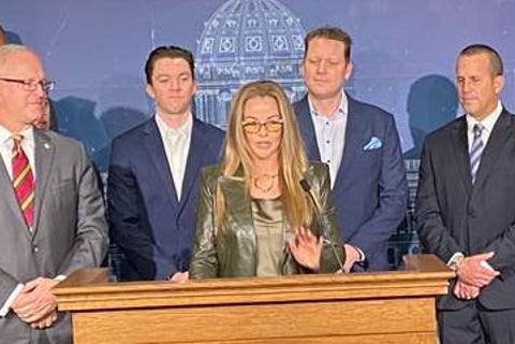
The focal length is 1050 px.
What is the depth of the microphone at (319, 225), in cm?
327.9
